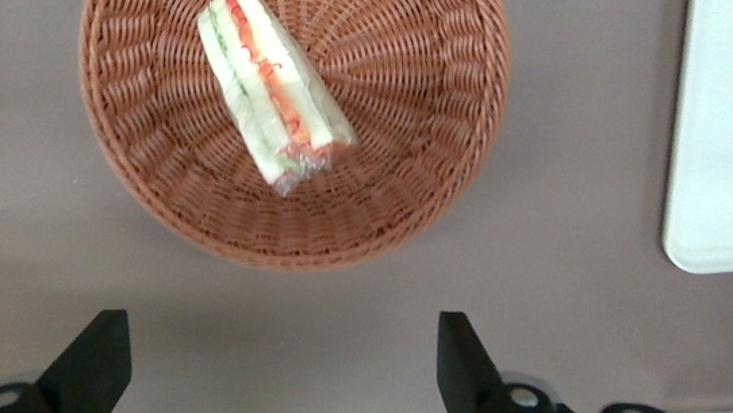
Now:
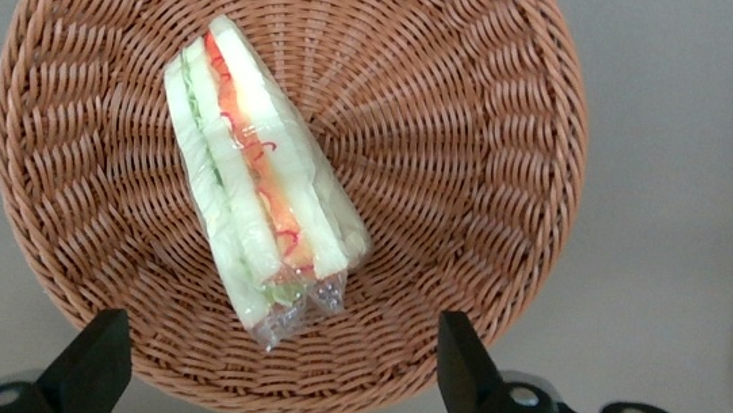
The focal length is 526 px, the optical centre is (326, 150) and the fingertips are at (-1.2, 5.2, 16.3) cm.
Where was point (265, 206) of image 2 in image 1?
[277, 105]
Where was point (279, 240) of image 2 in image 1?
[287, 126]
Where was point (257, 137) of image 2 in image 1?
[268, 60]
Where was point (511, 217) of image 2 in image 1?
[460, 114]
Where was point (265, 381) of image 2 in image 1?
[286, 245]
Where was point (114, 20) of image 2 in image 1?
out of view
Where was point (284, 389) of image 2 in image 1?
[300, 250]
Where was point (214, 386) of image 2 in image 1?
[249, 250]
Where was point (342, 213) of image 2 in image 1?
[332, 112]
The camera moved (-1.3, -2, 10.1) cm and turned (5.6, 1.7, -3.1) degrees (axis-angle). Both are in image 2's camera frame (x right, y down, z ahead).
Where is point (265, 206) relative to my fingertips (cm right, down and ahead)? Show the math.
Match in image 1: (277, 105)
Lens distortion: small
Corrected for the turn = (277, 105) rotated by (-5.6, -1.7, 3.1) degrees = (263, 153)
Parallax in y = 153 - 206 = -53 px
Pixels from centre = 153 - 150 = 3 px
Depth = (focal length × move down - pixels from centre × move ahead) / parallax = (526 × (-2) - 3 × 10.1) / (-53) = (-1052 - 30.3) / (-53) = -1082.3 / (-53) = 20.4 cm
Right of the camera = (x - centre x) × depth / focal length = (265 - 326) × 20.4 / 526 = -2.4 cm
Down from the camera = (y - centre y) × depth / focal length = (206 - 150) × 20.4 / 526 = 2.2 cm
From the fingertips = (right, down, depth) - fingertips = (-2.4, 2.2, 20.4) - (-1.2, 5.2, 16.3) = (-1.2, -3.0, 4.1) cm
Between the fingers? no
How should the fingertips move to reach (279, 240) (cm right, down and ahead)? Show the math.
Match in image 1: (287, 126)
Lens distortion: small
Corrected for the turn = (287, 126) rotated by (-5.6, -1.7, 3.1) degrees = (271, 175)
Parallax in y = 175 - 240 = -65 px
Pixels from centre = 175 - 150 = 25 px
Depth = (focal length × move down - pixels from centre × move ahead) / parallax = (526 × (-2) - 25 × 10.1) / (-65) = (-1052 - 252.5) / (-65) = -1304.5 / (-65) = 20.1 cm
Right of the camera = (x - centre x) × depth / focal length = (279 - 326) × 20.1 / 526 = -1.8 cm
Down from the camera = (y - centre y) × depth / focal length = (240 - 150) × 20.1 / 526 = 3.4 cm
From the fingertips = (right, down, depth) - fingertips = (-1.8, 3.4, 20.1) - (-1.2, 5.2, 16.3) = (-0.6, -1.8, 3.8) cm
Between the fingers? no
